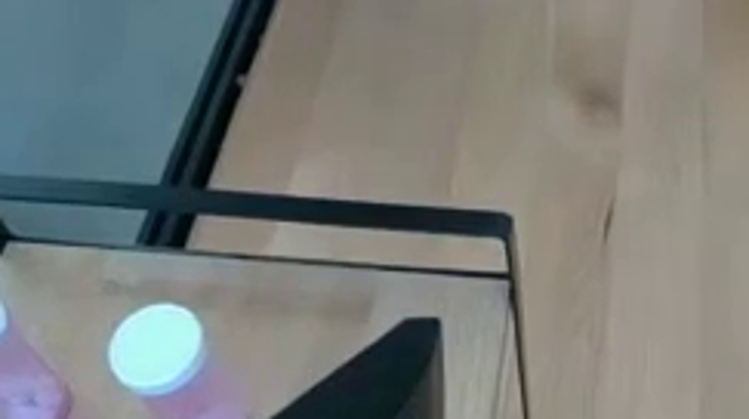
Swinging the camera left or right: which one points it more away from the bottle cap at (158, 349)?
right
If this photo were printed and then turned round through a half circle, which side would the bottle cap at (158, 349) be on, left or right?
right
